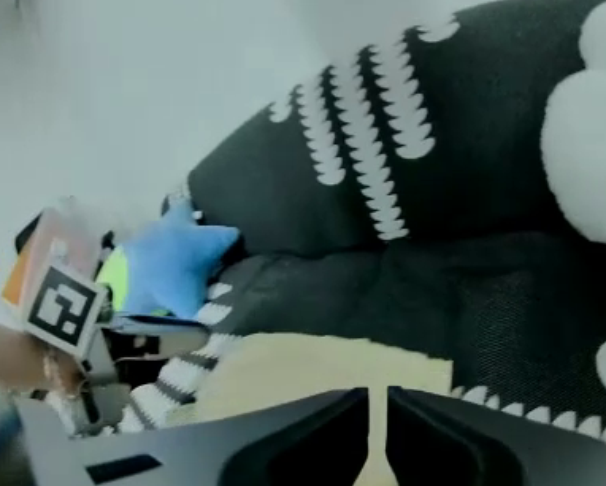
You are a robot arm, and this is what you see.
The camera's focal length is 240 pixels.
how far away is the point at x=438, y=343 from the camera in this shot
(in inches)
6.3 in.
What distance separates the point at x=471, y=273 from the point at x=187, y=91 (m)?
0.720 m.
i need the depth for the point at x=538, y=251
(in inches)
6.1 in.
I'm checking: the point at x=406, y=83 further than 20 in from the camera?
No.
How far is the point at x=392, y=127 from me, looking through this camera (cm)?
26.7 cm.
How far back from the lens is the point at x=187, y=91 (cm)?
56.8 cm.
